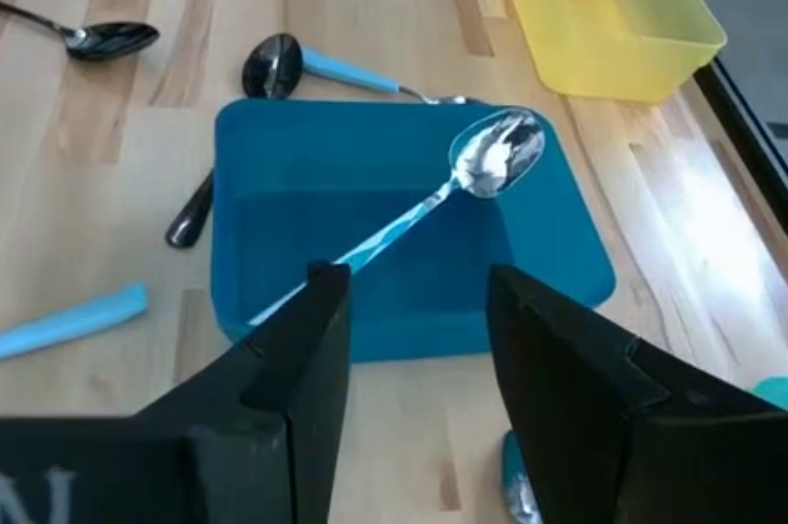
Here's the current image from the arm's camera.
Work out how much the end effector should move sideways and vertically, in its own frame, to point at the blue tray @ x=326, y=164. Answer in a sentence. Shift 4.0 cm left and 4.7 cm down.
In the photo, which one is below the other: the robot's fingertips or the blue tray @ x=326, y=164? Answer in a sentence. In the photo, the robot's fingertips are below the blue tray @ x=326, y=164.
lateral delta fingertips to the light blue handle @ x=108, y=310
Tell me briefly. Probably 13.9 cm left.
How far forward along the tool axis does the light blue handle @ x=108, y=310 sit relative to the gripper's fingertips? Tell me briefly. Close to 14.8 cm.
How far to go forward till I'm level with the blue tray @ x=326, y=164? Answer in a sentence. That'd be 23.1 cm.
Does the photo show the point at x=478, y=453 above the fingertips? No.
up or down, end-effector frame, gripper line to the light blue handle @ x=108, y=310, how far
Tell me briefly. Looks like 9.4 cm down.
